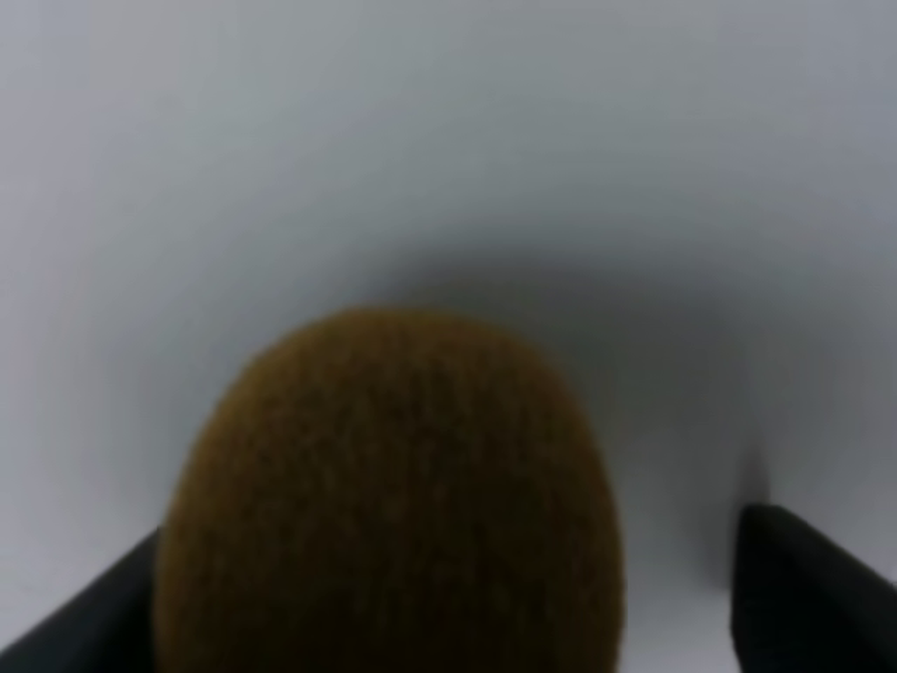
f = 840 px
- Gripper needs to face the kiwi at (394, 491). What's the shift across and up/down? Answer in a sentence.
- The lateral and vertical move bringing the gripper in line with the kiwi at (394, 491) is 0.4 in left and 1.0 in up.
- Depth of the kiwi at (394, 491) from the viewer? Answer in a sentence.
- Measured from the camera, the kiwi at (394, 491) is 3.5 in away.
